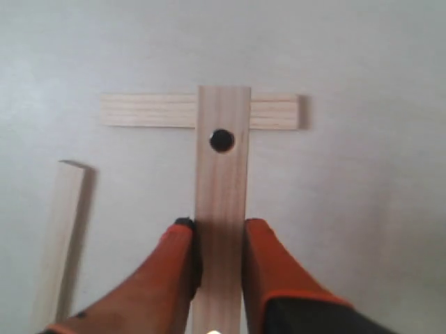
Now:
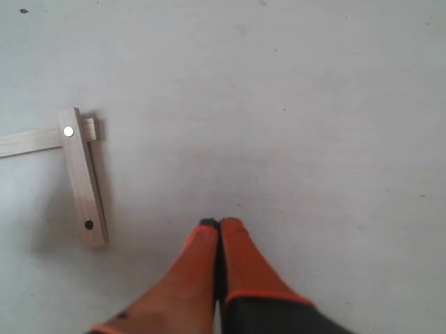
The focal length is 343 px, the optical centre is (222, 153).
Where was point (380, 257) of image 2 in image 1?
out of view
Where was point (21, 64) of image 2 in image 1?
out of view
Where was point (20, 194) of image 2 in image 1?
[142, 181]
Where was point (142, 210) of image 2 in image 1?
[337, 247]
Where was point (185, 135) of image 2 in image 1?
[438, 147]
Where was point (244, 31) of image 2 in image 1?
out of view
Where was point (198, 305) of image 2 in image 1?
on the gripper
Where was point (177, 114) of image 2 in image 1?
[431, 110]
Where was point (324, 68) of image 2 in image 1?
out of view
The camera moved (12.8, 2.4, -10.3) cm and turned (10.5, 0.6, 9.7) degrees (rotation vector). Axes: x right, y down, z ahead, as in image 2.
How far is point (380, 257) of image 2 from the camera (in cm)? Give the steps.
In image 1: out of view, so can't triangulate
Estimated depth ≈ 23.0 cm
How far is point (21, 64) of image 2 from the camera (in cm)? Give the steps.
In image 1: out of view, so can't triangulate
Estimated depth ≈ 30.1 cm
